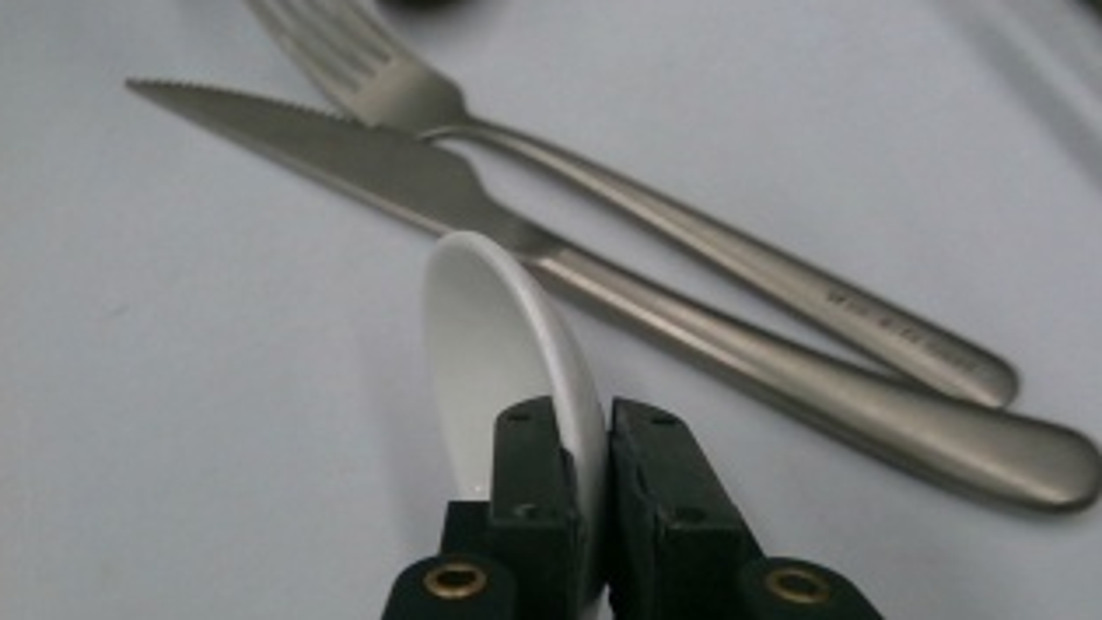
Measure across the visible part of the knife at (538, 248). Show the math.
Physical size ≈ 22.2 cm
Endpoints: (162, 80), (1091, 496)
Size in the image = √((1091 − 162)² + (496 − 80)²) = 1018 px
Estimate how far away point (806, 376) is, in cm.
14.2
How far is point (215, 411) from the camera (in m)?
0.153
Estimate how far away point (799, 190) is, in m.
0.166
